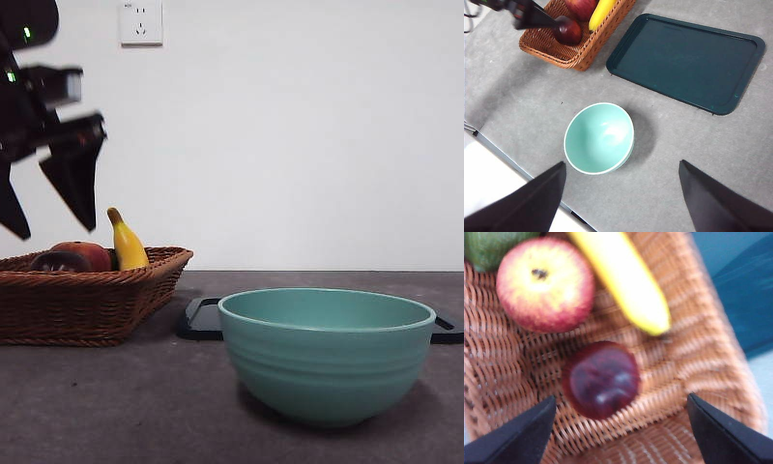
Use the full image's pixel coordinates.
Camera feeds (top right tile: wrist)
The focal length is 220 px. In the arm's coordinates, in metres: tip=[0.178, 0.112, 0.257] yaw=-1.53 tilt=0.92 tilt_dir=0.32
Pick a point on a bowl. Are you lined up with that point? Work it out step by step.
Bowl: at (599, 138)
Where the gripper would land if lowered straight down: (676, 209)
Offset right in the image ≈ -0.120 m
Offset up in the image ≈ 0.119 m
Image right, in the arm's axes = (cos(yaw), sin(yaw)) = (cos(-1.53), sin(-1.53)) = (0.041, -0.999)
Image up, in the arm's axes = (-sin(yaw), cos(yaw)) = (0.999, 0.041)
Move = offset right × image right + offset up × image up = -0.120 × (0.041, -0.999) + 0.119 × (0.999, 0.041) = (0.114, 0.125) m
New position = tip + move = (0.178, 0.112) + (0.114, 0.125) = (0.292, 0.237) m
Length of the move = √(0.114² + 0.125²) = 0.169 m
Lined up (within 0.02 m)? 0.169 ≥ 0.02, so no
